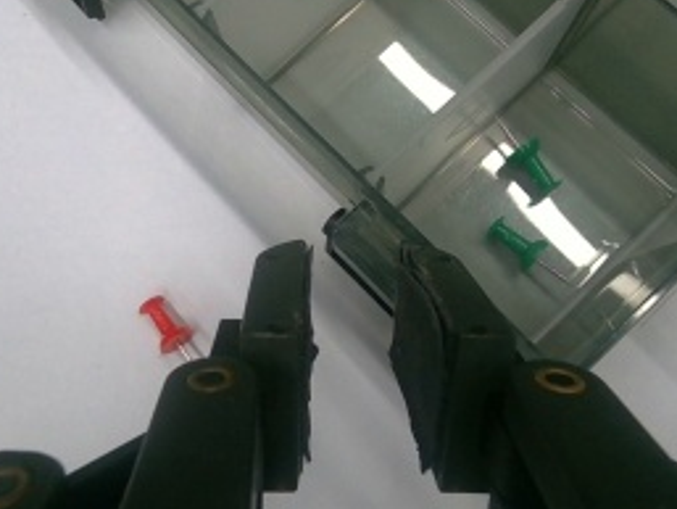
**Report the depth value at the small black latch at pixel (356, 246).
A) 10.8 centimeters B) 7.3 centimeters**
A

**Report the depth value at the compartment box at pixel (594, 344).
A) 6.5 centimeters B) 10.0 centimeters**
B

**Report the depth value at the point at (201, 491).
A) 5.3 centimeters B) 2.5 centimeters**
A

